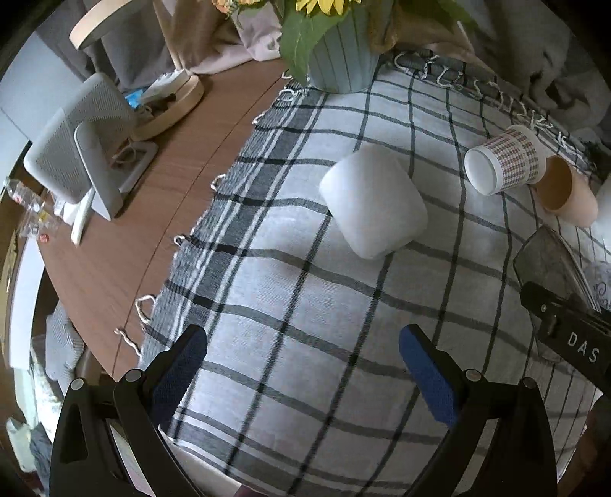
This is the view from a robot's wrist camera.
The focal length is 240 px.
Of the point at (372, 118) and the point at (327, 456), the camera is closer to the point at (327, 456).
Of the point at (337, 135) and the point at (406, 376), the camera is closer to the point at (406, 376).
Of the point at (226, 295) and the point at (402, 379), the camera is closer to the point at (402, 379).
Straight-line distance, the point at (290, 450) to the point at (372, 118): 355 millimetres.
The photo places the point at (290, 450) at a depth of 145 millimetres.
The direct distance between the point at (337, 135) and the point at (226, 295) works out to 206 millimetres.
